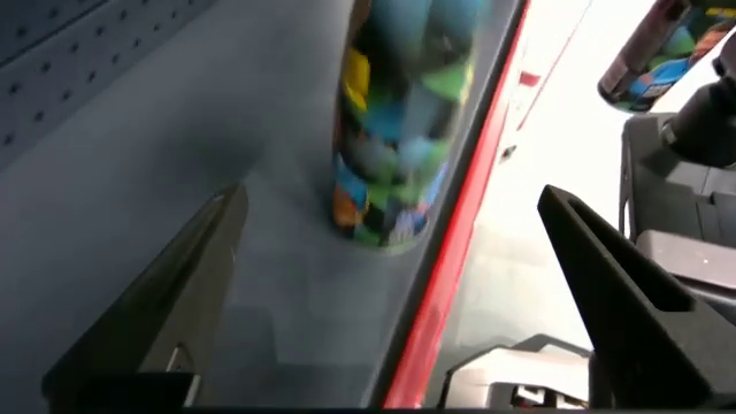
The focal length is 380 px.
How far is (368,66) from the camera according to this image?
0.149m

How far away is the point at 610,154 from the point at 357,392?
176.5cm

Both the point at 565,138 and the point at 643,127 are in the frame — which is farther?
the point at 565,138

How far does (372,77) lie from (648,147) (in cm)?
47.8

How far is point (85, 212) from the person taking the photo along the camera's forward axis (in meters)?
0.247

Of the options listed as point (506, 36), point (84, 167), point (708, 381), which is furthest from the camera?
point (506, 36)

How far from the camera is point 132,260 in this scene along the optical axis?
230 millimetres

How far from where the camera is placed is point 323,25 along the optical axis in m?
0.379

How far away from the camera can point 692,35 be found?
0.355m

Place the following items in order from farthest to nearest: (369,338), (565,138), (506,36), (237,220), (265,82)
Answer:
(565,138), (506,36), (265,82), (369,338), (237,220)

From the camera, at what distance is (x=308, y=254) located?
0.781 ft

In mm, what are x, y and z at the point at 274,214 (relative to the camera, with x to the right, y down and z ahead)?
(-62, 1, 253)

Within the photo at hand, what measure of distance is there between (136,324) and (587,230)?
0.357 feet

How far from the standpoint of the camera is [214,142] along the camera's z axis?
0.932 feet

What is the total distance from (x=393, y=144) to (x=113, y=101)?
257mm

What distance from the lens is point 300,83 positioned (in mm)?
326

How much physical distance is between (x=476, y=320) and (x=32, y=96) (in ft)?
3.866

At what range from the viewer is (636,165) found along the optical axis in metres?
0.465

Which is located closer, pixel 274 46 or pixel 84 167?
pixel 84 167

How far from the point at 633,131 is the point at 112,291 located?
588 mm

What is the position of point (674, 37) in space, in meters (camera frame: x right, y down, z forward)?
(0.295, -0.169, 0.361)

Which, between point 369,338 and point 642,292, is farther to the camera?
point 369,338

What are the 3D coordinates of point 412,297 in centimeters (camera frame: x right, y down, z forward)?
(2.7, 5.0, 22.7)
